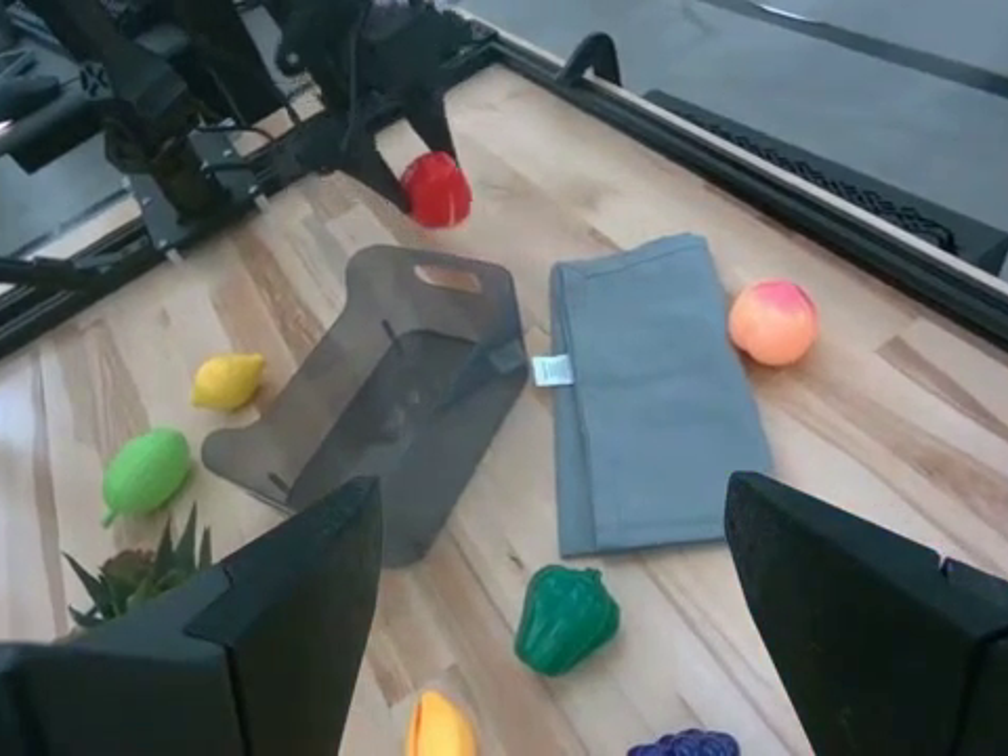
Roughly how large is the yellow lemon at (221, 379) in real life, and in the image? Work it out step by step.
Physical size ≈ 4.6 cm
Endpoints: (197, 376), (257, 384)
Size in the image = √((257 - 197)² + (384 - 376)²) = 61 px
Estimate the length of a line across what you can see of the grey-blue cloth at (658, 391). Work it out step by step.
Physical size ≈ 11.9 cm
Endpoints: (556, 404), (745, 381)
Size in the image = √((745 - 556)² + (404 - 381)²) = 190 px
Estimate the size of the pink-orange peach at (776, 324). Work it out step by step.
Physical size ≈ 5.2 cm
Endpoints: (742, 290), (803, 351)
Size in the image = √((803 - 742)² + (351 - 290)²) = 86 px
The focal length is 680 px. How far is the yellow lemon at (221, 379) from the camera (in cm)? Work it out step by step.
Distance from the camera = focal length · physical size / size in the image = 680 · 4.6 / 61 = 51.3 cm
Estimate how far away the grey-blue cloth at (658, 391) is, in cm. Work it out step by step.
Distance from the camera = focal length · physical size / size in the image = 680 · 11.9 / 190 = 42.6 cm
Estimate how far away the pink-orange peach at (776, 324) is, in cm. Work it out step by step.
Distance from the camera = focal length · physical size / size in the image = 680 · 5.2 / 86 = 41.1 cm
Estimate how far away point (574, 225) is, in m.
0.565
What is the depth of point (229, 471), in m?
0.418
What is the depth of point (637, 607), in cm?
36.4
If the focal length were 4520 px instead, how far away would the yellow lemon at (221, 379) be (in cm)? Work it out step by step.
Distance from the camera = focal length · physical size / size in the image = 4520 · 4.6 / 61 = 340.9 cm
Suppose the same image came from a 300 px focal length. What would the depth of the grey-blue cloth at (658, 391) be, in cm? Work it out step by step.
Distance from the camera = focal length · physical size / size in the image = 300 · 11.9 / 190 = 18.8 cm
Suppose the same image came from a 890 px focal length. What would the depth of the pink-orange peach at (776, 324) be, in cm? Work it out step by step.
Distance from the camera = focal length · physical size / size in the image = 890 · 5.2 / 86 = 53.8 cm
